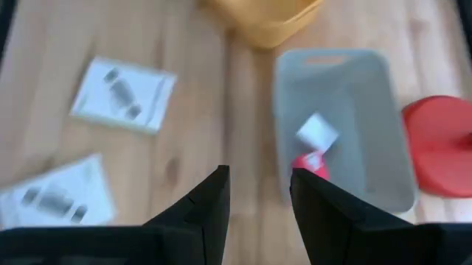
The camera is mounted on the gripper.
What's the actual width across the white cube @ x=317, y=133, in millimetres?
Approx. 45 mm.
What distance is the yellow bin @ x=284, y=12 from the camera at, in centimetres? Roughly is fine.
Approx. 38 cm.
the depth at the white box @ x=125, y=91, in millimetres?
Approx. 323 mm.
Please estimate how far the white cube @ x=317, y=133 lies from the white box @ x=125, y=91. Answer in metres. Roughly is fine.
Approx. 0.26 m.
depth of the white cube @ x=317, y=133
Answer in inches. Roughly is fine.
Approx. 13 in.
